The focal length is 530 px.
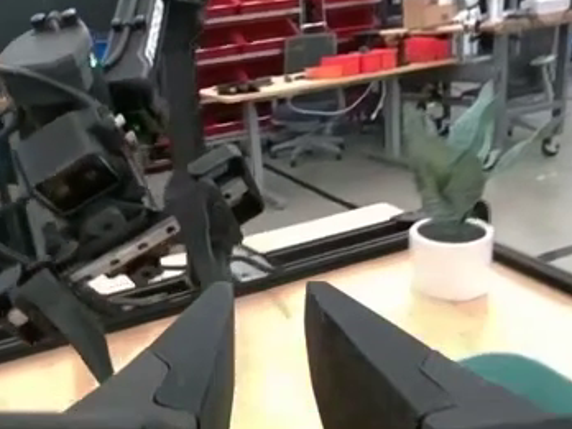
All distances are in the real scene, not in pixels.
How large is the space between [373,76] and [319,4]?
1506mm

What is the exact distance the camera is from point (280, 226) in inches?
124.83

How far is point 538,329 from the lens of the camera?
1.941 ft

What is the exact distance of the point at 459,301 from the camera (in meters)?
0.65

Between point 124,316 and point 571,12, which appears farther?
point 571,12

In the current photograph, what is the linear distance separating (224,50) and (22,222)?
2.29 m

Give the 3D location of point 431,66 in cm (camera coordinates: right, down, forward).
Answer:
(94.5, -98.1, 365.5)

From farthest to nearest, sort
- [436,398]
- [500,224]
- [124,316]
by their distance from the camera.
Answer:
[500,224] → [124,316] → [436,398]

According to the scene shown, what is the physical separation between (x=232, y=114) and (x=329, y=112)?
728mm

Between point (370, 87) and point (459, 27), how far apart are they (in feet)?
2.38

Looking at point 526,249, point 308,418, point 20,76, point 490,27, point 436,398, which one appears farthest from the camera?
point 490,27

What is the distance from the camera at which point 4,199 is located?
8.097 ft

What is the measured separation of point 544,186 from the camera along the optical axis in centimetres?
340.7

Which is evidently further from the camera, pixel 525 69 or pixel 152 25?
pixel 525 69

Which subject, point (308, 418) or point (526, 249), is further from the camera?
point (526, 249)

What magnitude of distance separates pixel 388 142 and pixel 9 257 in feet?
12.41

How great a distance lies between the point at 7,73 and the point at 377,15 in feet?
15.77

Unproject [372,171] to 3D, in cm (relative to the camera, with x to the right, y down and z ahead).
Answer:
(60.7, -31.1, 396.5)

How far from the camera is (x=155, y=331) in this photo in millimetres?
634

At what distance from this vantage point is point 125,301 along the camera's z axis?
653 mm

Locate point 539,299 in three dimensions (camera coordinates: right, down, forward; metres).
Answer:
(0.286, 0.097, 0.646)

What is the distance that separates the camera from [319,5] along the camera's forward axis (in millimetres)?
4614

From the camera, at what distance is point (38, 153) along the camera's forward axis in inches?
11.21
